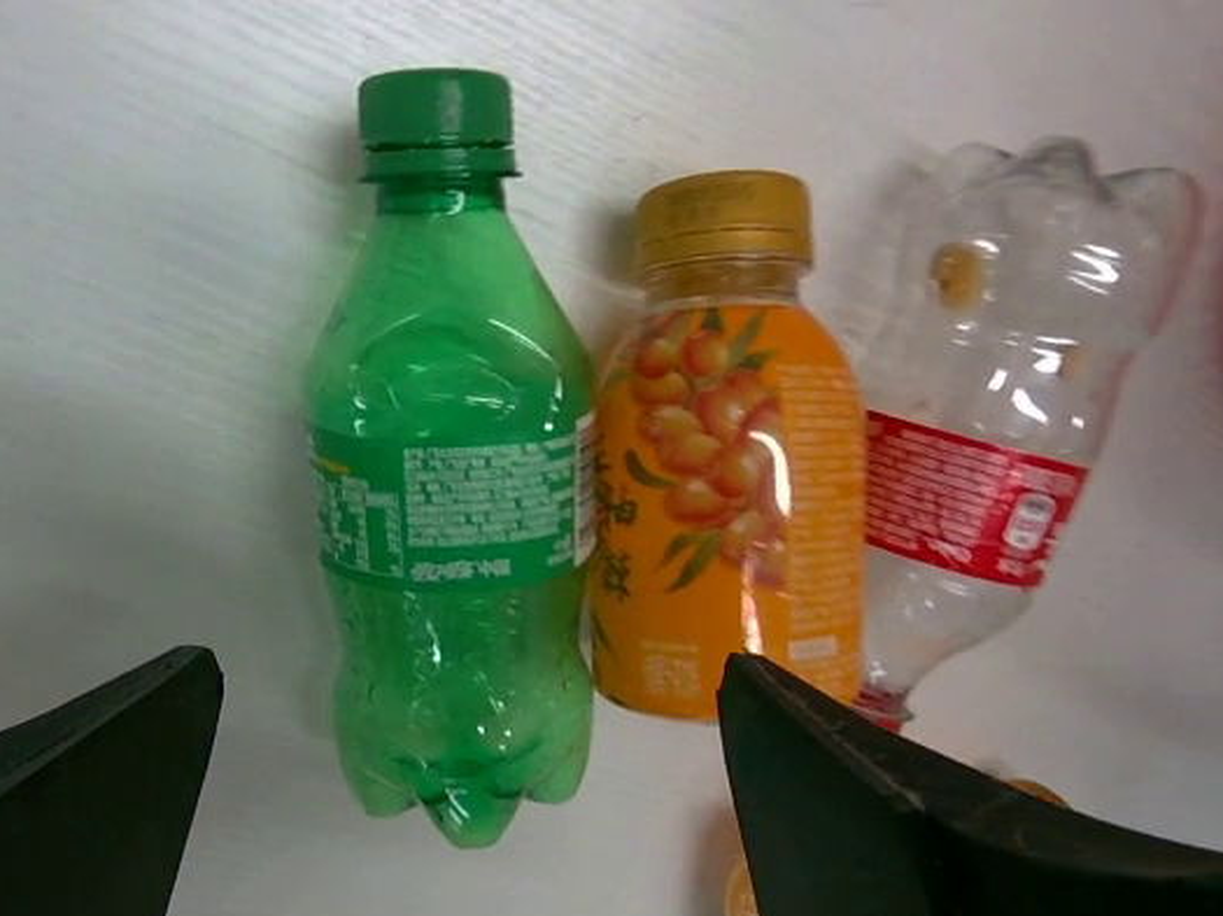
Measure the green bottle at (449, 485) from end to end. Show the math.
Physical span ≈ 15.6 cm
Edges: (443, 70), (455, 844)
Span in pixels = sqrt((455 - 443)^2 + (844 - 70)^2) = 774 px
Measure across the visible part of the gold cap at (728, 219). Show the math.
Physical span ≈ 3.6 cm
Edges: (637, 223), (809, 216)
Span in pixels = sqrt((809 - 637)^2 + (223 - 216)^2) = 172 px
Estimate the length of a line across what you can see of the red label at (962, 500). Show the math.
Physical span ≈ 3.0 cm
Edges: (944, 567), (979, 441)
Span in pixels = sqrt((979 - 944)^2 + (567 - 441)^2) = 131 px
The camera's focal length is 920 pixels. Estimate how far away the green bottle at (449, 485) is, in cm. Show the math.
Depth = focal length * physical span / span in pixels = 920 * 15.6 / 774 = 18.5 cm
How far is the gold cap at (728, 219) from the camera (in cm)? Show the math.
Depth = focal length * physical span / span in pixels = 920 * 3.6 / 172 = 19.3 cm
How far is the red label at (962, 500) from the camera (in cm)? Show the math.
Depth = focal length * physical span / span in pixels = 920 * 3.0 / 131 = 21.1 cm
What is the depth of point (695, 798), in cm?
28.9
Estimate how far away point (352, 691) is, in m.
0.202
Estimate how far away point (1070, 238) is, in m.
0.195
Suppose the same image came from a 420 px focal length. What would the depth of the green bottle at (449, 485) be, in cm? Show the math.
Depth = focal length * physical span / span in pixels = 420 * 15.6 / 774 = 8.5 cm
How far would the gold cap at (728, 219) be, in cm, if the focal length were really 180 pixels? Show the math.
Depth = focal length * physical span / span in pixels = 180 * 3.6 / 172 = 3.8 cm
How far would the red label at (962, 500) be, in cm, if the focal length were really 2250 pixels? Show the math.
Depth = focal length * physical span / span in pixels = 2250 * 3.0 / 131 = 51.5 cm
